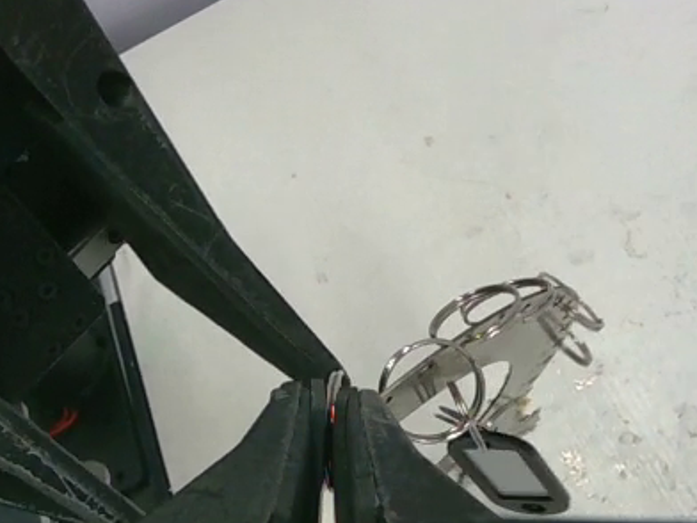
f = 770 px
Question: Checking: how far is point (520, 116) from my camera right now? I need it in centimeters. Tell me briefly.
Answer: From the lens, point (520, 116) is about 52.2 centimeters away.

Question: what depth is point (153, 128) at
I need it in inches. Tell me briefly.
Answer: Point (153, 128) is at a depth of 6.5 inches.

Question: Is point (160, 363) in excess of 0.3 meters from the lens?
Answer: yes

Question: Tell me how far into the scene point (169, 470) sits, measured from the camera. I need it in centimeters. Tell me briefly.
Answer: From the viewpoint of this photo, point (169, 470) is 47.9 centimeters away.

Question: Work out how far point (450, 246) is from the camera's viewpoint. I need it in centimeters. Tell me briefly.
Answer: Point (450, 246) has a depth from the camera of 49.3 centimeters.

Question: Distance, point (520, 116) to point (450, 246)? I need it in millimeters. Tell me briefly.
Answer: The segment joining point (520, 116) and point (450, 246) has a length of 104 millimeters.

